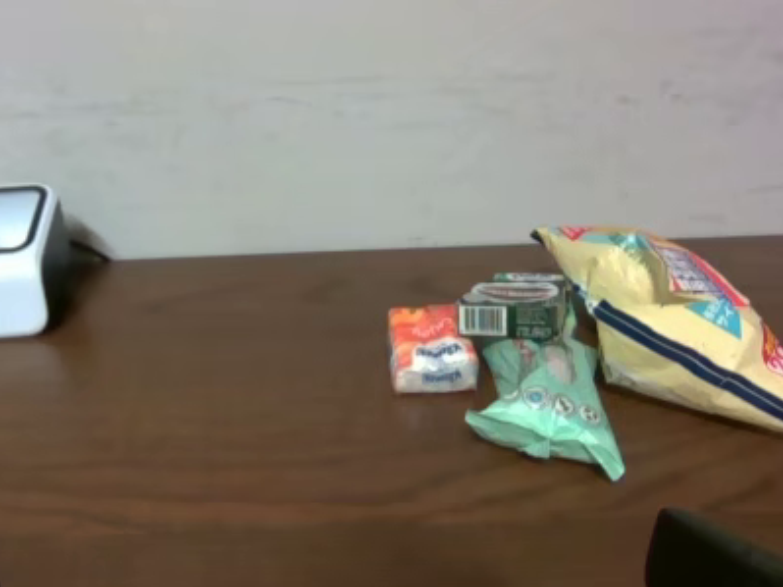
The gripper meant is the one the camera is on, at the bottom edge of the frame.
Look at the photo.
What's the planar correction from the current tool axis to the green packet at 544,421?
4.9 in to the right, 4.1 in down.
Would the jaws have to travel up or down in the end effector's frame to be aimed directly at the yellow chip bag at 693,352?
Down.
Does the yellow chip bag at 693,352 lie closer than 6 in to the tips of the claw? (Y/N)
N.
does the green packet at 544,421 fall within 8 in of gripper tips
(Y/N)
N.
